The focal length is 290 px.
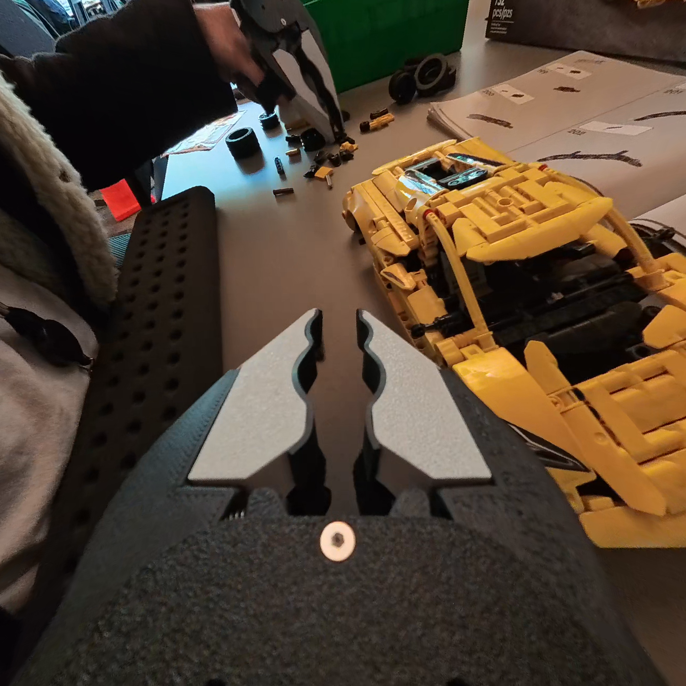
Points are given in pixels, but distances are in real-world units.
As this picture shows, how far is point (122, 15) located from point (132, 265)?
0.873ft

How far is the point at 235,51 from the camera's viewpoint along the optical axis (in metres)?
0.324

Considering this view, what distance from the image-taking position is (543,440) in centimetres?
10.3

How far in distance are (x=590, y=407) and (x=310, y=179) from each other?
341mm

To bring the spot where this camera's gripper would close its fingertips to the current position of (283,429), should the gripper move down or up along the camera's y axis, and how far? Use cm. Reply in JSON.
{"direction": "down", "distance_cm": 3.8}

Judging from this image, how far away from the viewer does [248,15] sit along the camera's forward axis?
28.9 cm

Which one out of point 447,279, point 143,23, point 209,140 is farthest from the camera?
point 209,140

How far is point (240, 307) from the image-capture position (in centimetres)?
24.6

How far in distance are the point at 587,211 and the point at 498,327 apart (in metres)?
0.063

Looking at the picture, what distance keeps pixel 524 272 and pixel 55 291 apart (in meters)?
0.327

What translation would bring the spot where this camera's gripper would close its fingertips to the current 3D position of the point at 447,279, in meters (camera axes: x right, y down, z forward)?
(0.065, -0.023, 0.024)

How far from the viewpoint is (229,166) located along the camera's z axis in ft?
1.342

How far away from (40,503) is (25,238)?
176 mm

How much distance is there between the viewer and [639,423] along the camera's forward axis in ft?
0.350

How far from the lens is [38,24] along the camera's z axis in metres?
0.834

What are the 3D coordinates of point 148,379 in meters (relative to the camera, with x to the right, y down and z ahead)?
(-0.134, 0.025, 0.198)

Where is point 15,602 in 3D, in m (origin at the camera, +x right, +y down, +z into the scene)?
(-0.166, 0.132, 0.146)

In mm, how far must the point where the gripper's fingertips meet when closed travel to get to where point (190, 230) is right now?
234

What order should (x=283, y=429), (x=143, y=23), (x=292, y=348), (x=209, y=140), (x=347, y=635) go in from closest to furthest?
1. (x=347, y=635)
2. (x=283, y=429)
3. (x=292, y=348)
4. (x=143, y=23)
5. (x=209, y=140)

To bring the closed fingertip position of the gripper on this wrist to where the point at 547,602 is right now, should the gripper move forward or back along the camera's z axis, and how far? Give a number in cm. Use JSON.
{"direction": "back", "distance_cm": 10.9}

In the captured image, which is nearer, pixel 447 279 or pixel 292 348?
pixel 292 348

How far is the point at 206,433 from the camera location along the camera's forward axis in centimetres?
7.4

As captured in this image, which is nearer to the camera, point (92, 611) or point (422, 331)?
point (92, 611)

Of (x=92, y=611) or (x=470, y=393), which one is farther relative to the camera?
(x=470, y=393)

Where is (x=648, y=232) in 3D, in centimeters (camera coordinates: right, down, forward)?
(18.4, -6.6, 17.3)

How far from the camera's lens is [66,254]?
22.5 cm

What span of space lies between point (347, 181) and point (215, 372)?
9.75 inches
